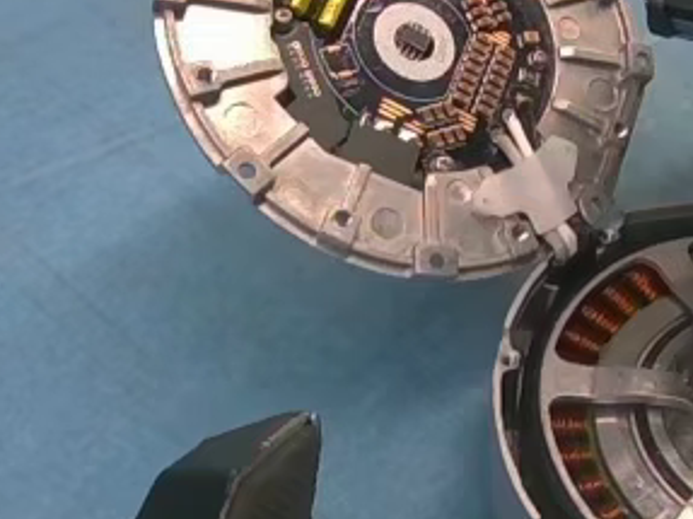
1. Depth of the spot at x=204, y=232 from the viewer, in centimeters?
23.5
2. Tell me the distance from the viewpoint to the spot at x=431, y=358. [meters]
0.204
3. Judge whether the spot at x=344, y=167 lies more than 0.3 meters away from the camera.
No.
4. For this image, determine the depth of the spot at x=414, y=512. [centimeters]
17.9
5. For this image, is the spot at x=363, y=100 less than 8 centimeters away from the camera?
No.
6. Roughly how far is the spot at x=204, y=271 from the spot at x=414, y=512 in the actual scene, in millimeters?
80
